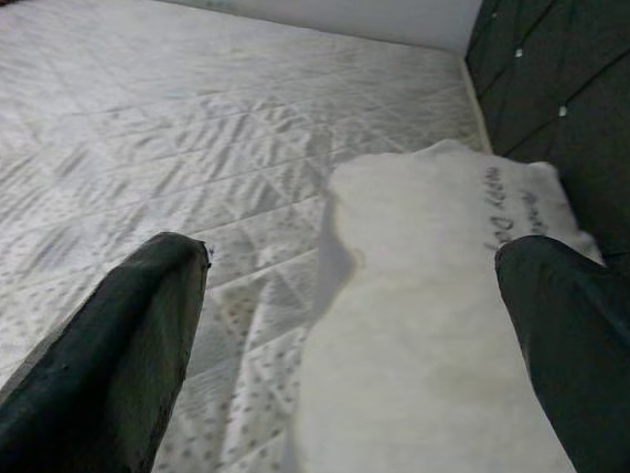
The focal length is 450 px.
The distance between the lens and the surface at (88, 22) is 1151 millimetres.
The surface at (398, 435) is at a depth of 321 millimetres.
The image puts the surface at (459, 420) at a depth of 316 millimetres.
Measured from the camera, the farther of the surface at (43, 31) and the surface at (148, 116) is the surface at (43, 31).
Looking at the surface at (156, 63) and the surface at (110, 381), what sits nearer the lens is the surface at (110, 381).
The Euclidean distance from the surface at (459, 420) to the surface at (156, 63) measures 996 millimetres.
